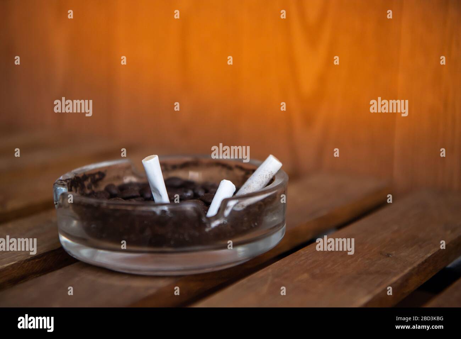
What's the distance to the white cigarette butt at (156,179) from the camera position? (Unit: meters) 0.371
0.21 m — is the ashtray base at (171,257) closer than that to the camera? nope
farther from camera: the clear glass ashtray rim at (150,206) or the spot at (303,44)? spot at (303,44)
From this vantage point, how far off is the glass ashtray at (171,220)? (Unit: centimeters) 33.2
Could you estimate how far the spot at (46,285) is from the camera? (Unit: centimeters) 34.2
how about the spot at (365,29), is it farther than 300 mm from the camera yep
